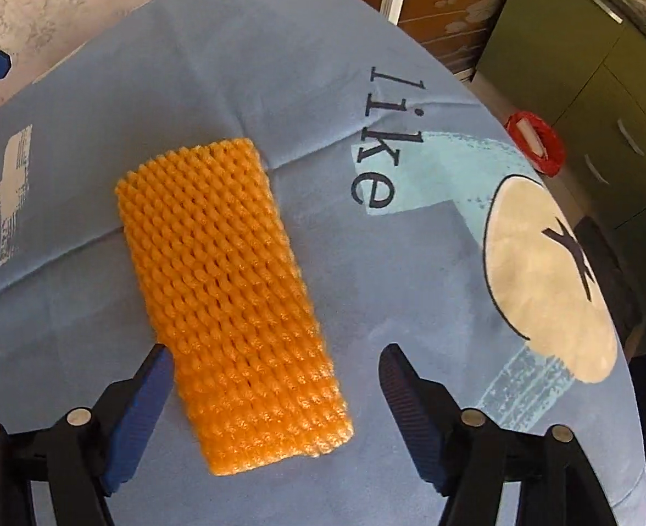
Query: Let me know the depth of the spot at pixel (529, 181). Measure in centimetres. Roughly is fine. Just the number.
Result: 16
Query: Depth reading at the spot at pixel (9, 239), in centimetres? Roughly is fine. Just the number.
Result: 15
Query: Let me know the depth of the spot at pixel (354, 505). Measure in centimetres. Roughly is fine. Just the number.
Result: 12
